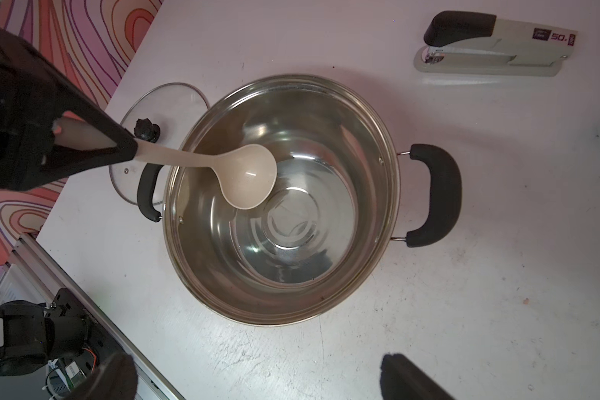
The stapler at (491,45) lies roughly 0.418 metres from the fingertips.
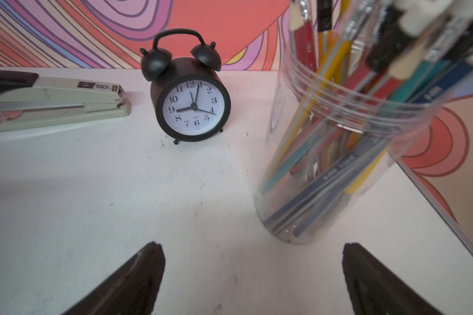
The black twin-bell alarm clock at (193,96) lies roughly 0.171 metres from the fingertips.
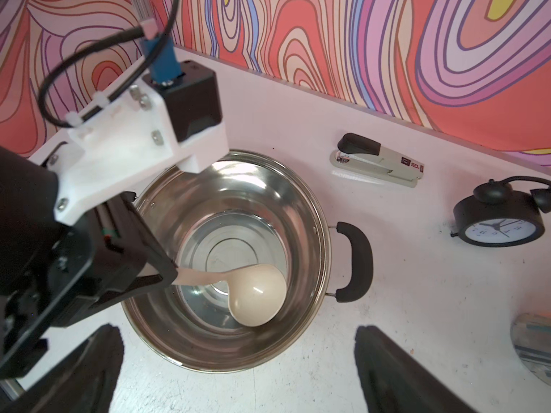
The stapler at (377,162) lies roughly 0.427 metres from the fingertips.
